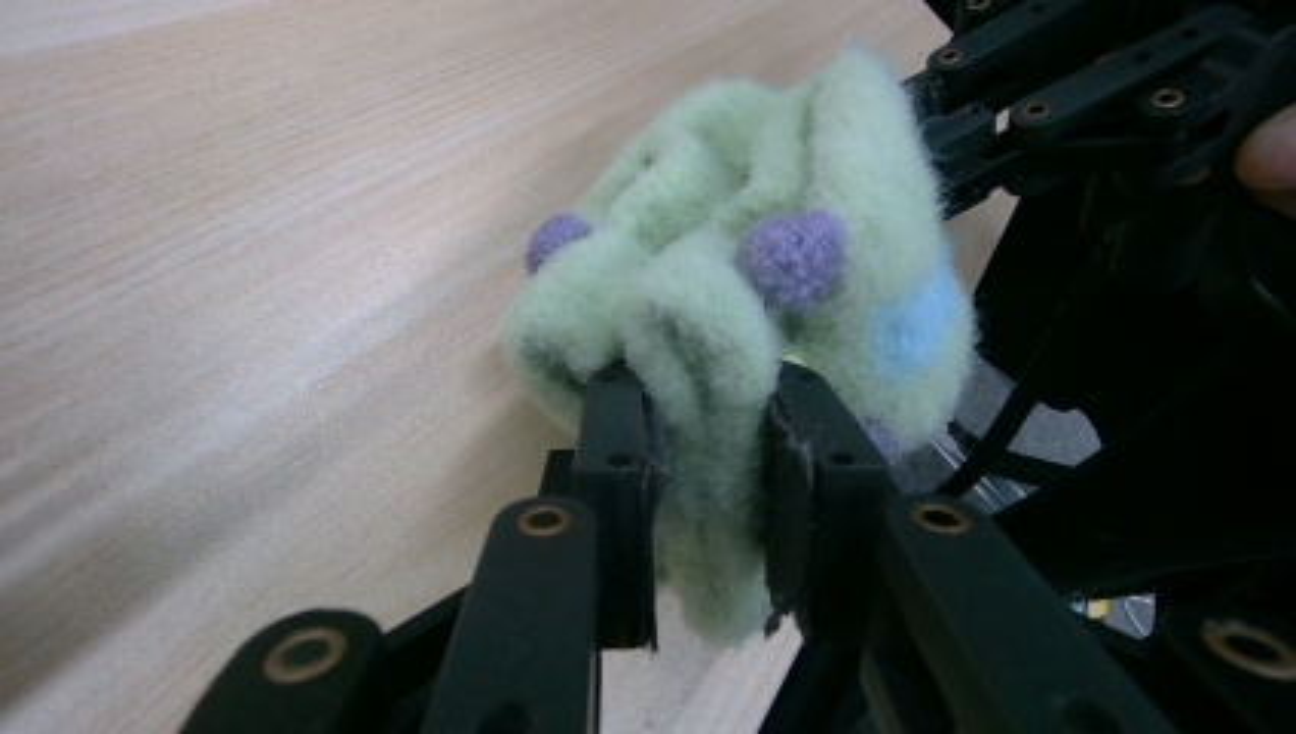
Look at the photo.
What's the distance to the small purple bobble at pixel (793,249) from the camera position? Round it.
It's roughly 9 centimetres from the lens.
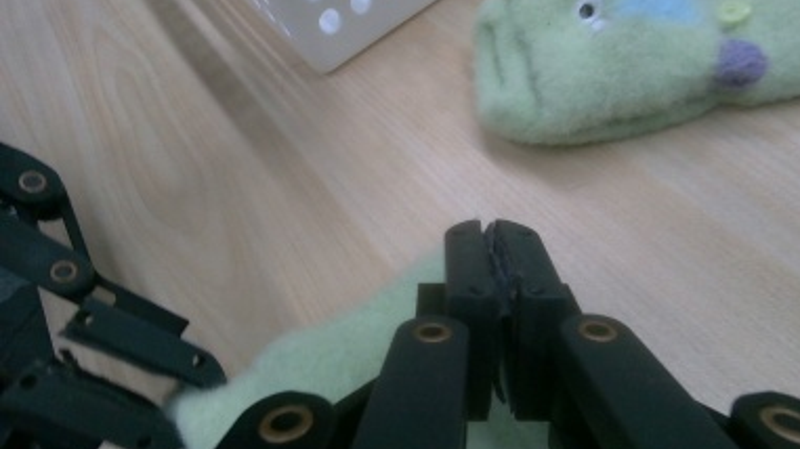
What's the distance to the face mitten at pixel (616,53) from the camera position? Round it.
It's roughly 14 centimetres from the lens.
